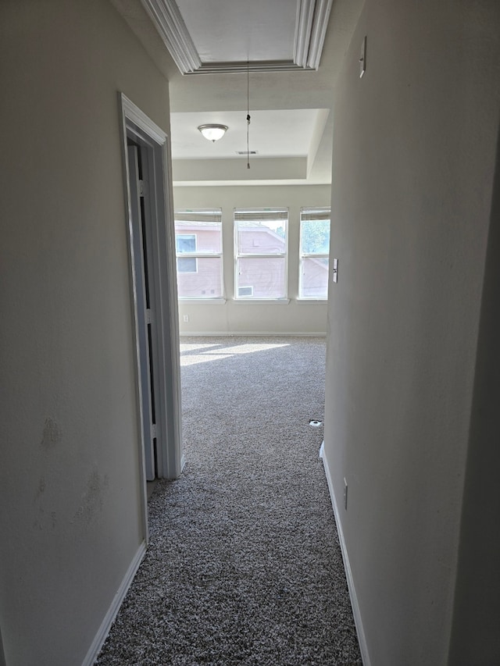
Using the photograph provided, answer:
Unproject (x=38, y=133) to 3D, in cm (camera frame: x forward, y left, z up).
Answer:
(114, 59, 56)

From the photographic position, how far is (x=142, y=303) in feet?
8.32

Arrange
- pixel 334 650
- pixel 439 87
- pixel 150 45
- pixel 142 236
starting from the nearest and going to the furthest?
pixel 439 87, pixel 334 650, pixel 150 45, pixel 142 236

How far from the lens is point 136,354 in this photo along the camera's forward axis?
1.99 meters

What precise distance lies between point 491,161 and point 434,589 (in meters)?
0.81

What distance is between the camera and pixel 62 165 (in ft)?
4.18

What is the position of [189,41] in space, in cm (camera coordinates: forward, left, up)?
(197, 29, 142)

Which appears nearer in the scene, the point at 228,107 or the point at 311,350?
the point at 228,107

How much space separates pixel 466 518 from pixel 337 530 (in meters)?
1.70

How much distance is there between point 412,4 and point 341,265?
1401mm

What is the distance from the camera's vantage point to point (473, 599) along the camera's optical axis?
2.33ft

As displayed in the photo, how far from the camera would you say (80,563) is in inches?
55.4

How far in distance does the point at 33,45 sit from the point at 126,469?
1.61 metres

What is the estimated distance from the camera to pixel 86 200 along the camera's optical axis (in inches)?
57.0

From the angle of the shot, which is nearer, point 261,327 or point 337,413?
point 337,413

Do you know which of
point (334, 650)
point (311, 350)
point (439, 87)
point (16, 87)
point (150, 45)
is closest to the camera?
point (439, 87)

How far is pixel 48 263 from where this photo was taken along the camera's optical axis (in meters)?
1.20

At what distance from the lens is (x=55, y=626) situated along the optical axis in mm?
1238

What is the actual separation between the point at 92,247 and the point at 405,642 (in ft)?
5.06

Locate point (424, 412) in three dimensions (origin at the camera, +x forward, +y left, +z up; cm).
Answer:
(91, -39, -18)

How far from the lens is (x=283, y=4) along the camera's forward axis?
1.73m

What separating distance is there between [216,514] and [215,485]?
0.31m
